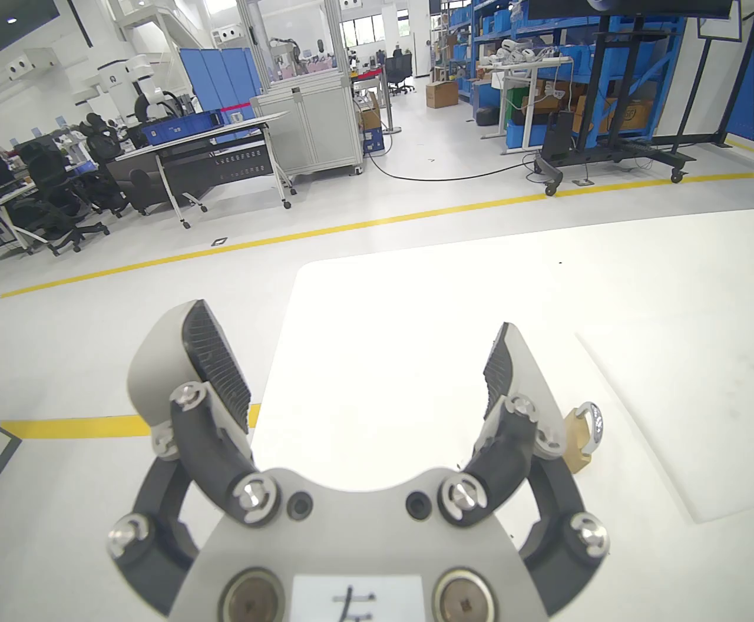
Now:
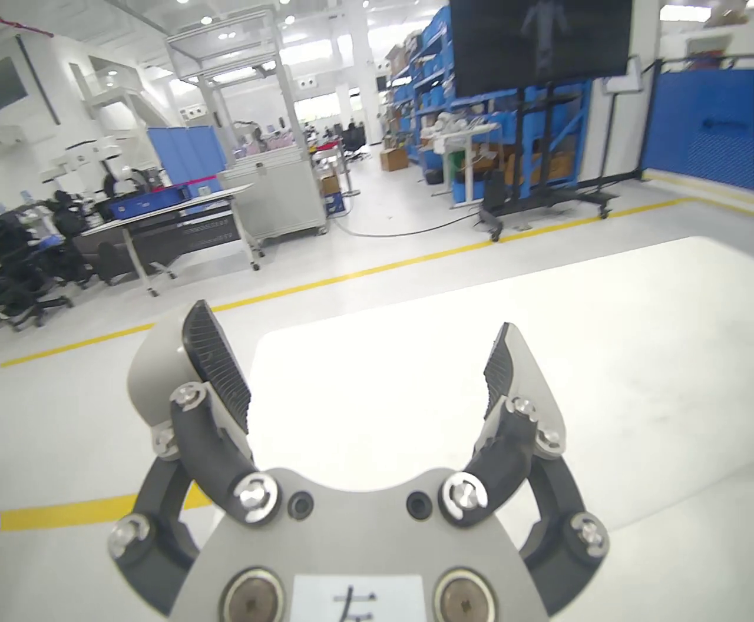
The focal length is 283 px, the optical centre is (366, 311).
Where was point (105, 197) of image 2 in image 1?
[137, 121]
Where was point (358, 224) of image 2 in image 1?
[396, 165]
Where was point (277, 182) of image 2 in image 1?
[314, 111]
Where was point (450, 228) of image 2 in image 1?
[499, 177]
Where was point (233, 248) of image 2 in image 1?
[265, 183]
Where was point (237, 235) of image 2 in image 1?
[269, 169]
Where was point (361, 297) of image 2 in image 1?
[395, 244]
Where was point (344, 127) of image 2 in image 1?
[388, 55]
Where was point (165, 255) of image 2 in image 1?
[197, 187]
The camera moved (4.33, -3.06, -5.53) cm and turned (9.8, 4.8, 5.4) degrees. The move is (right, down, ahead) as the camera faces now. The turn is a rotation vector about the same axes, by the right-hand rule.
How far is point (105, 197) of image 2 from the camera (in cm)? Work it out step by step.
Same point in image 1: (137, 121)
Lens distortion: too large to triangulate
Depth: about 296.7 cm
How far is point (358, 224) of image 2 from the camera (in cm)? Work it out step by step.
Same point in image 1: (396, 165)
Lens distortion: small
Without the rotation = (396, 165) rotated by (-9.8, -4.8, -5.4) degrees = (360, 221)
Parallax in y = 221 - 224 = -3 px, too small to triangulate
Depth: about 346.7 cm
